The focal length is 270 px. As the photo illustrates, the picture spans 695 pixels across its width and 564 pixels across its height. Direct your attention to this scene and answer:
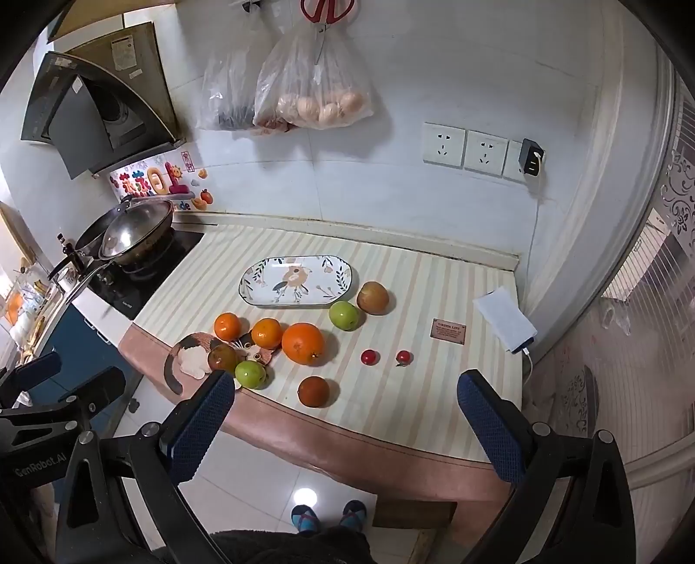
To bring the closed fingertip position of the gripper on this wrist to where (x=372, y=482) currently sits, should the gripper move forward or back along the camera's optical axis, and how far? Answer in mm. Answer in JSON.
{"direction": "forward", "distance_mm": 229}

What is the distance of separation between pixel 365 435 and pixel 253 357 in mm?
275

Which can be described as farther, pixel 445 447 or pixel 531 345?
pixel 531 345

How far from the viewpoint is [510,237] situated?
0.56m

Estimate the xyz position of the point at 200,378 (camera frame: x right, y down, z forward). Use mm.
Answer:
(-308, 178, 493)

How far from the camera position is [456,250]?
0.65 m

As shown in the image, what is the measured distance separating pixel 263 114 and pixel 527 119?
1.698 feet

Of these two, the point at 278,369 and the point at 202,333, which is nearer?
the point at 278,369

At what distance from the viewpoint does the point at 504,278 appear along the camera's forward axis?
0.61 meters

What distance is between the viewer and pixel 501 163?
1.445ft

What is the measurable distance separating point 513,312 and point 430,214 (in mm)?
306

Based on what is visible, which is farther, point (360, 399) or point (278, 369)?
point (278, 369)

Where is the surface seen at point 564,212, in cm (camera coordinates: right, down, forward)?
(50.0, -19.0, 44.2)

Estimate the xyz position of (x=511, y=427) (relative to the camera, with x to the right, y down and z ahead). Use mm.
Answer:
(55, 44, 68)

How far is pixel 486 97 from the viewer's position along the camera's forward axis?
351 millimetres

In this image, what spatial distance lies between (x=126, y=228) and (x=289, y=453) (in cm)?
80.1

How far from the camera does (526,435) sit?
0.06m

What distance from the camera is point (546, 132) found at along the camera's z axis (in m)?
0.34

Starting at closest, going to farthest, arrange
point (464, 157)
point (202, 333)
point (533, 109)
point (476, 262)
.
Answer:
1. point (533, 109)
2. point (464, 157)
3. point (202, 333)
4. point (476, 262)

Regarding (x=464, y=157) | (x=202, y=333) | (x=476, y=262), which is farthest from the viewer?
(x=476, y=262)

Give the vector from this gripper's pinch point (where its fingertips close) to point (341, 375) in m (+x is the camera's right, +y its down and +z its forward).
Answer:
(-0.009, 0.113, 0.357)

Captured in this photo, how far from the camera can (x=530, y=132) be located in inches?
14.22

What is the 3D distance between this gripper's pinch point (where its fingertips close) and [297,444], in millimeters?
361

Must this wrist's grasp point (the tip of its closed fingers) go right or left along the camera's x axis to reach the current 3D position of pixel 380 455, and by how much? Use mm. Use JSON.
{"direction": "right", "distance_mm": 56}

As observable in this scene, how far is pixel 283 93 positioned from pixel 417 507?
122.4 cm

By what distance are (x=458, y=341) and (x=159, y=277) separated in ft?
2.88

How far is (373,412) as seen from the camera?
0.43 meters
